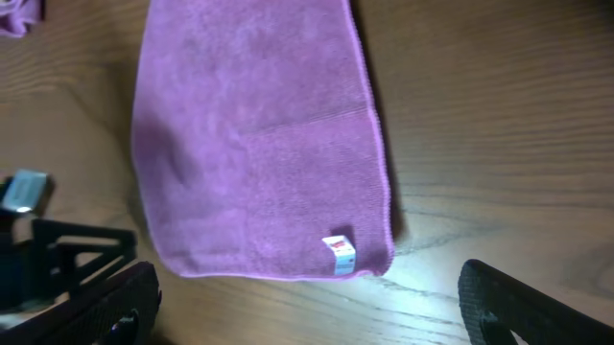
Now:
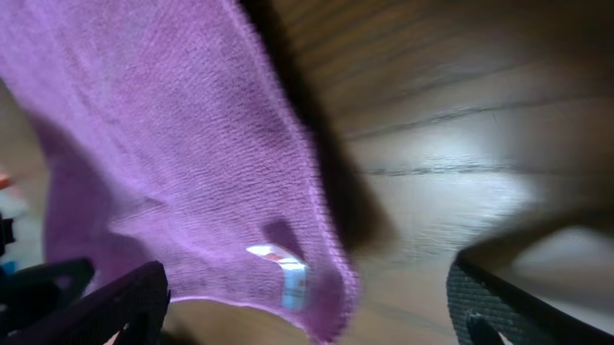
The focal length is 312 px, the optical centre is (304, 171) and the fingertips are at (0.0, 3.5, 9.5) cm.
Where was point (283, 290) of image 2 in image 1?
[335, 266]
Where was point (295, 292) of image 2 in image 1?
[346, 265]
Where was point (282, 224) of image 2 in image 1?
[351, 225]
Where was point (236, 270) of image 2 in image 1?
[291, 259]
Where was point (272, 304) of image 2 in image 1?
[323, 275]
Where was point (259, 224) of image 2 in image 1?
[331, 227]
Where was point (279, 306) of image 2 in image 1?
[331, 275]
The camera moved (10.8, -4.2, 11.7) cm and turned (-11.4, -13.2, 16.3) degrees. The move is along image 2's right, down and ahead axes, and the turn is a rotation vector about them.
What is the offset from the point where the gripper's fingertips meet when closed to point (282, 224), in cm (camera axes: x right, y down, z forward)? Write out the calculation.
Same point in image 1: (351, 225)
Lens distortion: small
With the camera's turn undone = (351, 225) rotated by (11.4, 13.2, -16.3) degrees = (432, 138)
Disparity in x = 432 − 282 = 150 px
Pixels from centre = 432 − 304 = 128 px
Depth = (focal length × move right − pixels from centre × move ahead) ÷ disparity = (312 × 10.8 − 128 × 11.7) ÷ 150 = (3369.6 − 1497.6) ÷ 150 = 1872 ÷ 150 = 12.5 cm
Right of the camera = (x − centre x) × depth ÷ focal length = (282 − 304) × 12.5 ÷ 312 = -0.9 cm
Down from the camera = (y − centre y) × depth ÷ focal length = (224 − 171) × 12.5 ÷ 312 = 2.1 cm
From the fingertips = (right, down, depth) − fingertips = (-0.9, 2.1, 12.5) − (0.0, 3.5, 9.5) = (-0.9, -1.4, 3.0) cm
If I closed now, would that point be between the fingertips? no
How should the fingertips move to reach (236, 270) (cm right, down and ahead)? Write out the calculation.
Same point in image 1: (291, 259)
Lens distortion: small
With the camera's turn undone = (291, 259) rotated by (11.4, 13.2, -16.3) degrees = (379, 187)
Disparity in x = 379 − 236 = 143 px
Pixels from centre = 379 − 304 = 75 px
Depth = (focal length × move right − pixels from centre × move ahead) ÷ disparity = (312 × 10.8 − 75 × 11.7) ÷ 143 = (3369.6 − 877.5) ÷ 143 = 2492.1 ÷ 143 = 17.4 cm
Right of the camera = (x − centre x) × depth ÷ focal length = (236 − 304) × 17.4 ÷ 312 = -3.8 cm
Down from the camera = (y − centre y) × depth ÷ focal length = (270 − 171) × 17.4 ÷ 312 = 5.5 cm
From the fingertips = (right, down, depth) − fingertips = (-3.8, 5.5, 17.4) − (0.0, 3.5, 9.5) = (-3.8, 2.0, 7.9) cm
If I closed now, would that point be between the fingertips? no
